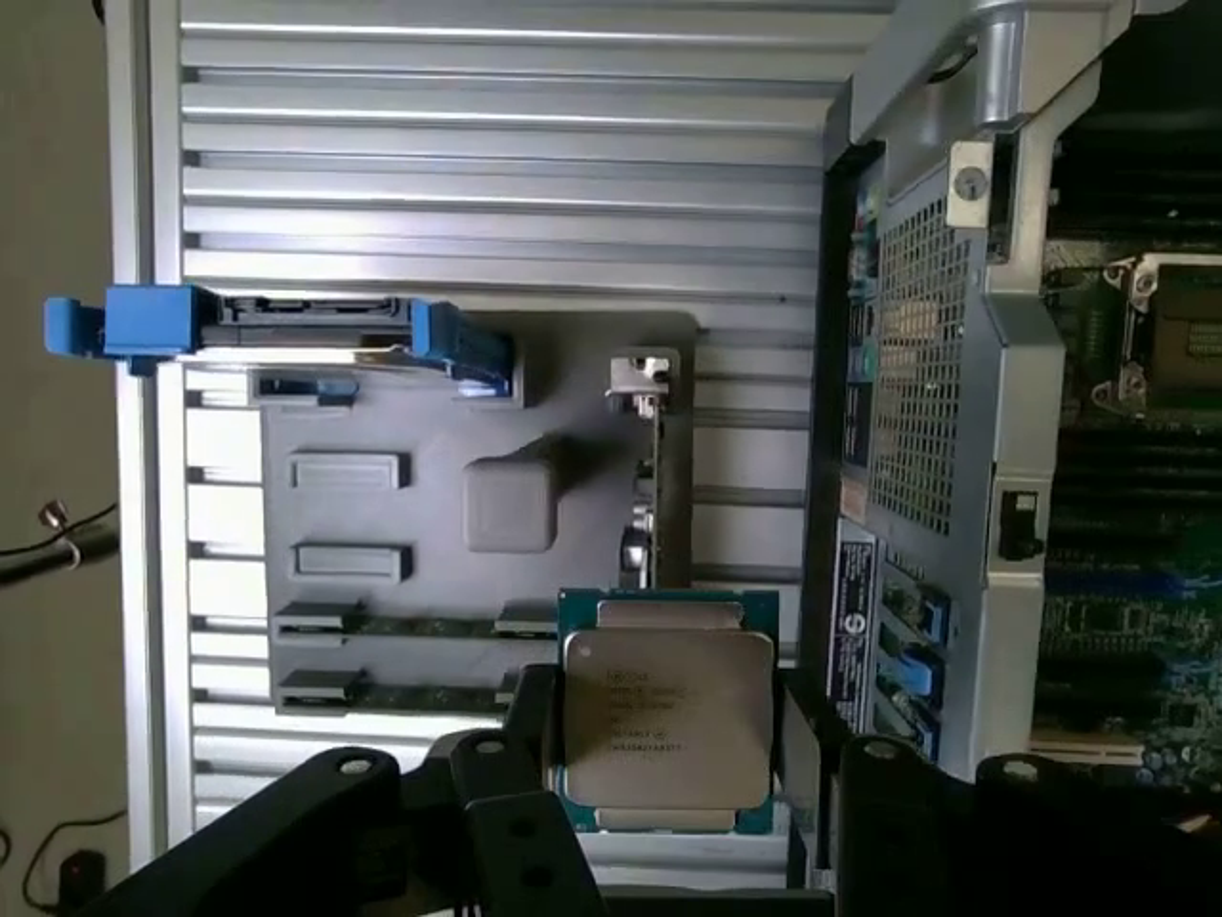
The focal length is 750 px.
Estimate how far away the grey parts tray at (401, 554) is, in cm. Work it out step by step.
Real size ≈ 21.5 cm
Edges: (263, 514), (689, 509)
Size in the image = √((689 − 263)² + (514 − 509)²) = 426 px
Distance from the camera = focal length × real size / size in the image = 750 × 21.5 / 426 = 37.9 cm
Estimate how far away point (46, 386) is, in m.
1.256
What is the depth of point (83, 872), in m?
1.322
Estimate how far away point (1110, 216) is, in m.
0.340
